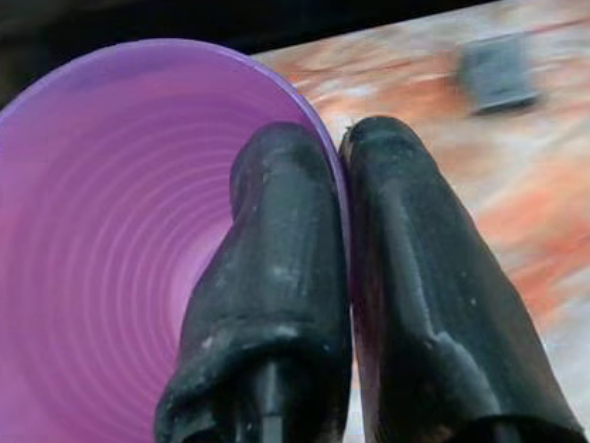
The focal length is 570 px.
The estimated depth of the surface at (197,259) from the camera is one hundred forty-six millimetres.
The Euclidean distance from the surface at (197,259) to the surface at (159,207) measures eighteen millimetres.
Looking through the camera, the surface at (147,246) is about one hundred thirty-seven millimetres away.
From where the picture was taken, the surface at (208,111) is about one hundred nineteen millimetres away.
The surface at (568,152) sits four hundred thirty-two millimetres from the camera.
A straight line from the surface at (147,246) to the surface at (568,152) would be three hundred eighty-seven millimetres long.
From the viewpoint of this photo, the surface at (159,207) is one hundred thirty-five millimetres away.
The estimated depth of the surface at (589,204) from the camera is three hundred seventy-three millimetres.
